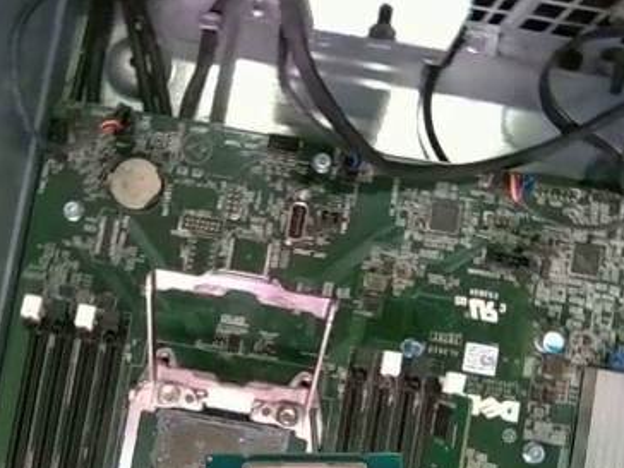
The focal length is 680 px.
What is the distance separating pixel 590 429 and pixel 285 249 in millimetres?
134

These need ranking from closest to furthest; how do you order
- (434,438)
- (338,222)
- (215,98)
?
(434,438) < (338,222) < (215,98)

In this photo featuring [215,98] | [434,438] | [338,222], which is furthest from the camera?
[215,98]

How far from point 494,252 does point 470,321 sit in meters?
0.029

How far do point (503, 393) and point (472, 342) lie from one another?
0.023 meters

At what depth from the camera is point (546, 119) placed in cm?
29.8

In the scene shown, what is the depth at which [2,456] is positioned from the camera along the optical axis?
251 millimetres

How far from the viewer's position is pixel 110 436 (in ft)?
0.836

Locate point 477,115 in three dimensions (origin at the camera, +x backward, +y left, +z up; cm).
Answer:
(-29.6, -6.9, 5.0)

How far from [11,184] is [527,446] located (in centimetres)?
22.1

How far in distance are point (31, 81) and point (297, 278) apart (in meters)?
0.126

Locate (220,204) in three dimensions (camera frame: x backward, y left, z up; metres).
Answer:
(-0.271, 0.037, 0.011)

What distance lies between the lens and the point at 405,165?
0.876ft

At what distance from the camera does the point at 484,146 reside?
11.59 inches

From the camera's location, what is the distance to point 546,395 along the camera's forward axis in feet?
0.880

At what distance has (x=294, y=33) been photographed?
21.2 cm

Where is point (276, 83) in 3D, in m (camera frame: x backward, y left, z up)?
(-0.294, 0.015, 0.064)

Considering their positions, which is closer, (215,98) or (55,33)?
(55,33)

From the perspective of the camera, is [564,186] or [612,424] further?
[564,186]

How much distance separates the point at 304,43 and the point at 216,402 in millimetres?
132

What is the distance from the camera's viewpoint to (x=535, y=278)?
0.903ft

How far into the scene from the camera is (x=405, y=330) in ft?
0.884
